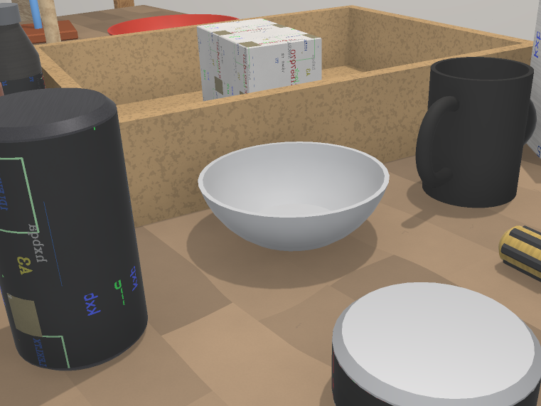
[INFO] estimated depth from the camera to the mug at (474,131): 42 cm
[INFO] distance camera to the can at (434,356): 25 cm
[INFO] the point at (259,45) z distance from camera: 53 cm
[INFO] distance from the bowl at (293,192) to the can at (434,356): 22 cm
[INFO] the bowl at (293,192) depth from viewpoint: 45 cm
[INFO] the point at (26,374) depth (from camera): 30 cm
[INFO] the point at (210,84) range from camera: 63 cm
